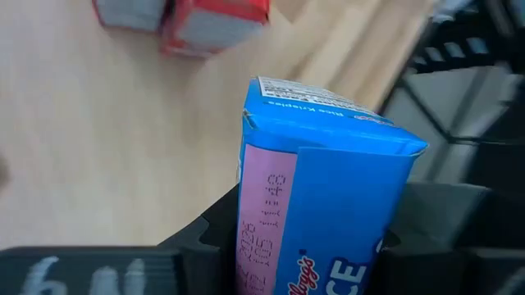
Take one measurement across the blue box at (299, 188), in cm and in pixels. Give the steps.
Physical span ~ 3.4 cm
Edge pixels: (240, 185), (399, 195)
Span in the image = sqrt((399 - 240)**2 + (195 - 185)**2) = 159 px
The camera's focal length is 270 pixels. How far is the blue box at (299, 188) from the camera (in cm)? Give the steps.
Depth = focal length * physical span / span in the image = 270 * 3.4 / 159 = 5.8 cm
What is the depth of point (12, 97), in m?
0.19
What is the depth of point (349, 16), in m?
0.37
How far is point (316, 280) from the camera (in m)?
0.06
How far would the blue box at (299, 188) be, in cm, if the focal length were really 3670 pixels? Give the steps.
Depth = focal length * physical span / span in the image = 3670 * 3.4 / 159 = 78.5 cm
